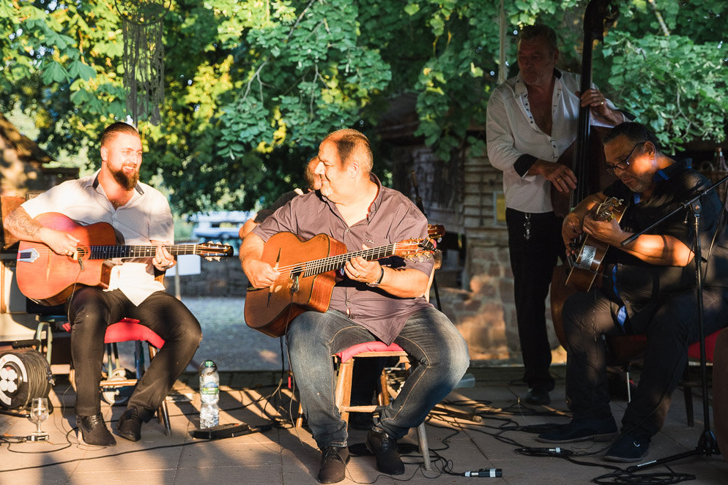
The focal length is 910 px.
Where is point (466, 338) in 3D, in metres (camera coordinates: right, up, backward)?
(1.15, -1.07, -10.35)

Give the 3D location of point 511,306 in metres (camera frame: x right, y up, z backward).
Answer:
(1.65, -0.71, -10.34)

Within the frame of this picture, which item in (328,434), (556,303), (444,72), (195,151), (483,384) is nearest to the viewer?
(328,434)

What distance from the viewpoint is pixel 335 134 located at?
4087 millimetres

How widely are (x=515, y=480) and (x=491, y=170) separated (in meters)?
6.88

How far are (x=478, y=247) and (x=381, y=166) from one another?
161 inches

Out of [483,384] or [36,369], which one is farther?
[483,384]

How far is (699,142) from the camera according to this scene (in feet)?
36.9

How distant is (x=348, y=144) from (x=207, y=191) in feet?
33.6

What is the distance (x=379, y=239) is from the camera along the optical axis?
13.1ft

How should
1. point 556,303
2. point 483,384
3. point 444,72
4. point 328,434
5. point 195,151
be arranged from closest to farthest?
point 328,434 → point 556,303 → point 483,384 → point 444,72 → point 195,151

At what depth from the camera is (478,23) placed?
923cm

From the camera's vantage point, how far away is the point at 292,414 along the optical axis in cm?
468

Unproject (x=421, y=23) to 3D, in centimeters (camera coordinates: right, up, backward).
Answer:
(68, 260, -1074)

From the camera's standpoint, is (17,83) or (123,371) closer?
(123,371)

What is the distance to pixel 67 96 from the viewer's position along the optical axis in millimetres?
13440

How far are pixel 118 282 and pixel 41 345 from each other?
82 cm

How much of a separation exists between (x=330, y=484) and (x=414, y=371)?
59cm

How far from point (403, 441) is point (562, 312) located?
3.21 ft

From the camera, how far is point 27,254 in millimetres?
4561

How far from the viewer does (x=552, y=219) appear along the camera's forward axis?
506cm

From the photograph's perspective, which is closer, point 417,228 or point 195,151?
point 417,228

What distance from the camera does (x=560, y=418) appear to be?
16.0 ft
